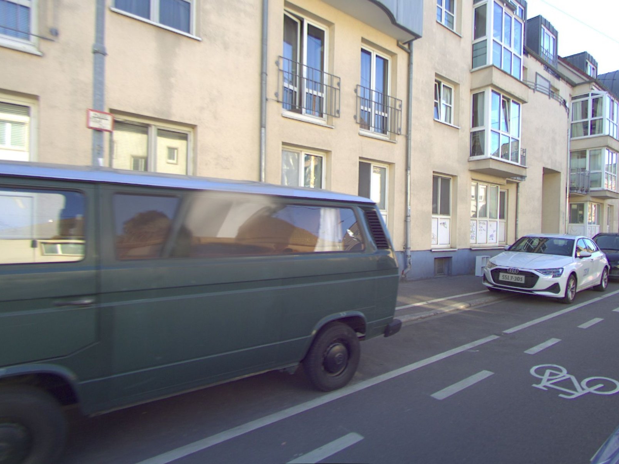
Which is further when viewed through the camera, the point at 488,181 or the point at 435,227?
the point at 488,181

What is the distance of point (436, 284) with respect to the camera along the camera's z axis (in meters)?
9.54

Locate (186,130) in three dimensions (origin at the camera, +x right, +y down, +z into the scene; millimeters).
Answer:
(-2103, -1688, 6687)

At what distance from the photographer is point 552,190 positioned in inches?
690

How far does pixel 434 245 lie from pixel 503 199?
19.0ft

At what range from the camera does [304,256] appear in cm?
332

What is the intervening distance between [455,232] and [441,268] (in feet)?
3.82

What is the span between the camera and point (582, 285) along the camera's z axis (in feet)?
27.2

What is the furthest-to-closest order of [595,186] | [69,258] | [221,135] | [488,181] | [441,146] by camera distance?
[595,186]
[488,181]
[441,146]
[221,135]
[69,258]

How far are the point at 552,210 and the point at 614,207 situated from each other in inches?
328

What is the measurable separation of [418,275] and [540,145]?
9.70 m

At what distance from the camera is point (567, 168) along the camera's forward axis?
17917 mm

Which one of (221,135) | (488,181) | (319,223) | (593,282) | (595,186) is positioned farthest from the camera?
(595,186)

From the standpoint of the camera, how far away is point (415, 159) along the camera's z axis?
10.2m

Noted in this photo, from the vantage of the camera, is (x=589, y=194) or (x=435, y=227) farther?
(x=589, y=194)

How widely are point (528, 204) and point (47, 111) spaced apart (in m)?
16.0

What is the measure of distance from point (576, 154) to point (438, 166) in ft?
49.2

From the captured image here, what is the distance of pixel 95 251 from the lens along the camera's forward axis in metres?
2.43

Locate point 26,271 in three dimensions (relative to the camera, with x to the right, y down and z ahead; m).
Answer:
(-1.55, 0.21, 2.19)

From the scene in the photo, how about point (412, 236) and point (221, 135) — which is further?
point (412, 236)

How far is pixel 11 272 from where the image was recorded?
7.11 feet

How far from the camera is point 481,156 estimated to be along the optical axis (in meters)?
11.5

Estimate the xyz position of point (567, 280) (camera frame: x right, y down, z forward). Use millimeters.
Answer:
(5285, 968, 7623)
